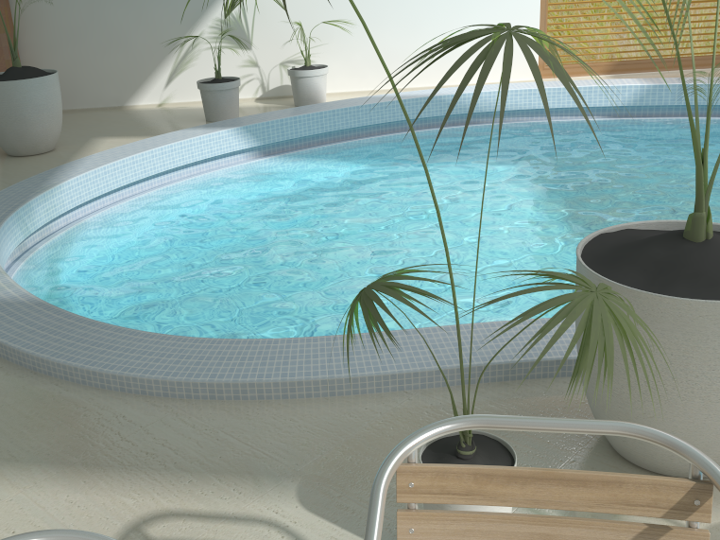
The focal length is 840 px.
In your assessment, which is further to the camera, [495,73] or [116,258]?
[495,73]

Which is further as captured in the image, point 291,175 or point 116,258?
point 291,175

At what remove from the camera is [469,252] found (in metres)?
5.11

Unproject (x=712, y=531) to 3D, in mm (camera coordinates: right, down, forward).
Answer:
(969, 717, 2341)

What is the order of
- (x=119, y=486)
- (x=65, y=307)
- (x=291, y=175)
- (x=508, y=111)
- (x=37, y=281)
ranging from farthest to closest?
(x=508, y=111), (x=291, y=175), (x=37, y=281), (x=65, y=307), (x=119, y=486)

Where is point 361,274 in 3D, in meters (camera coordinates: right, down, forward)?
(0.01, 0.03, 4.86)

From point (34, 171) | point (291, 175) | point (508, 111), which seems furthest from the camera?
point (508, 111)

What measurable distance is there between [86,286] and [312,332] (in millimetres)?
1556

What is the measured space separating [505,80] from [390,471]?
0.72 meters

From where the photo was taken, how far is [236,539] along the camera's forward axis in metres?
2.37

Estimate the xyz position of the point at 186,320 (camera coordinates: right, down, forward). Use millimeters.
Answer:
(-913, 264, 4382)

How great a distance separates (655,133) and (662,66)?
1912mm

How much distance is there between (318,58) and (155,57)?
170cm

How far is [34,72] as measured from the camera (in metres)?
6.84

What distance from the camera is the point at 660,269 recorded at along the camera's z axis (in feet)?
7.83

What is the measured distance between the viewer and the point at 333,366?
10.3 ft

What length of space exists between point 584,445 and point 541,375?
448 mm

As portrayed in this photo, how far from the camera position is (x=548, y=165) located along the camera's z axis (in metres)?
6.88

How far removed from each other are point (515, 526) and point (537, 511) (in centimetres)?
97

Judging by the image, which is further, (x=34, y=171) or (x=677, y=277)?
(x=34, y=171)

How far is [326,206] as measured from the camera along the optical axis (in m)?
6.11

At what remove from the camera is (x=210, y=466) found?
271 centimetres

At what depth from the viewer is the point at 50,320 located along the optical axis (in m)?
3.64
